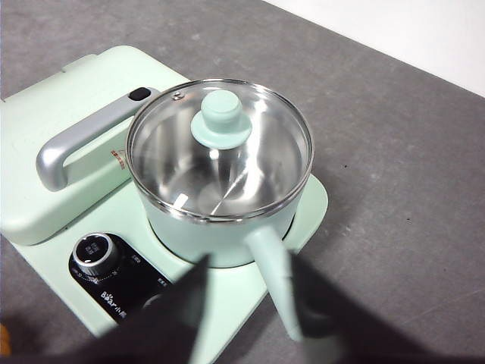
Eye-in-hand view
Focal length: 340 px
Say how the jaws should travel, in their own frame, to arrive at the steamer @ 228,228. Shift 16mm left, 53mm down and 121mm forward.
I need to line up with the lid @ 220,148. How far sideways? Should be 22mm left.
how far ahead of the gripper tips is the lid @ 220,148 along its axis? 151mm.
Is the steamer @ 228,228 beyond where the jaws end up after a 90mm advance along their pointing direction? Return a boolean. true
